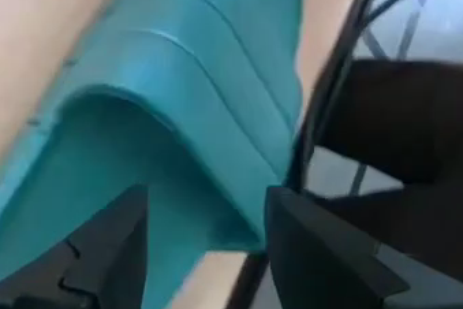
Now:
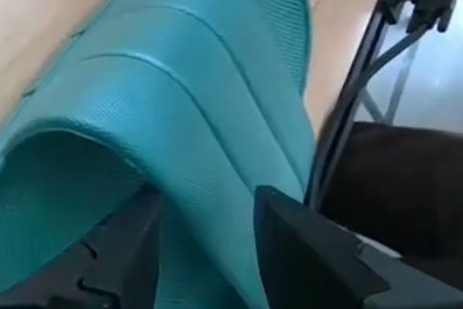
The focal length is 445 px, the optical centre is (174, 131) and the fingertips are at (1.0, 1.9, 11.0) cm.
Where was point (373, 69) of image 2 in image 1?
[366, 20]
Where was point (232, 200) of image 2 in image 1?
[237, 148]
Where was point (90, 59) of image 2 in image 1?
[119, 35]
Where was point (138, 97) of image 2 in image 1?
[160, 67]
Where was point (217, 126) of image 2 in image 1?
[221, 90]
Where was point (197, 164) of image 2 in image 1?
[206, 120]
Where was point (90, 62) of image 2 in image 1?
[119, 37]
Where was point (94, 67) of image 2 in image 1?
[123, 41]
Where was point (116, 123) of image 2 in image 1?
[145, 87]
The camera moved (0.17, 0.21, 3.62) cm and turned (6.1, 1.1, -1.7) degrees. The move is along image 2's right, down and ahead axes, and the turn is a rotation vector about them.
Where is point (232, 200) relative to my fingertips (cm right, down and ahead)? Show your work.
In image 1: (237, 148)
Lens distortion: small, but the shift is too small to rely on once the turn is undone
Estimated depth ≈ 11.6 cm
Right of the camera = (x - centre x) * depth / focal length = (232 - 174) * 11.6 / 445 = 1.5 cm
Down from the camera = (y - centre y) * depth / focal length = (200 - 131) * 11.6 / 445 = 1.8 cm
From the fingertips = (right, down, depth) - fingertips = (1.5, 1.8, 11.6) - (1.0, 1.9, 11.0) = (0.5, -0.1, 0.6) cm
Between the fingers? maybe
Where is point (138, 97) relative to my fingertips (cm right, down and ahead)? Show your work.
In image 1: (160, 67)
Lens distortion: small
Corrected for the turn = (160, 67) rotated by (-6.1, -1.1, 1.7) degrees = (153, 114)
Disparity in y = 114 - 97 = 17 px
Pixels from centre = 114 - 131 = -17 px
Depth = (focal length * move down - pixels from centre * move ahead) / disparity = (445 * 0.21 - (-17) * 3.62) / 17 = (93.45 - (-61.54)) / 17 = 154.99 / 17 = 9.1 cm
Right of the camera = (x - centre x) * depth / focal length = (138 - 174) * 9.1 / 445 = -0.7 cm
Down from the camera = (y - centre y) * depth / focal length = (97 - 131) * 9.1 / 445 = -0.7 cm
From the fingertips = (right, down, depth) - fingertips = (-0.7, -0.7, 9.1) - (1.0, 1.9, 11.0) = (-1.7, -2.6, -1.9) cm
Between the fingers? no
